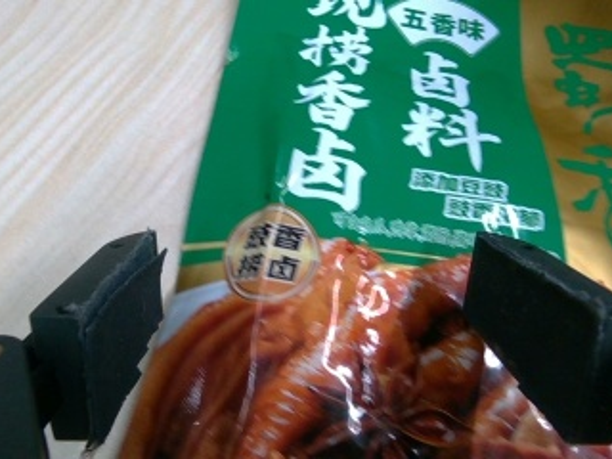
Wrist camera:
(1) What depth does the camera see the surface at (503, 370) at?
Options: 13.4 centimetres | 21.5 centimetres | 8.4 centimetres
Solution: 8.4 centimetres
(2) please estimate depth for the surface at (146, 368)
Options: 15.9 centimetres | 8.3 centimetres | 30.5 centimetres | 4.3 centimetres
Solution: 8.3 centimetres
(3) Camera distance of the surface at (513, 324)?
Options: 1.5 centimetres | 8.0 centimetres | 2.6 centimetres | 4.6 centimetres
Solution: 8.0 centimetres
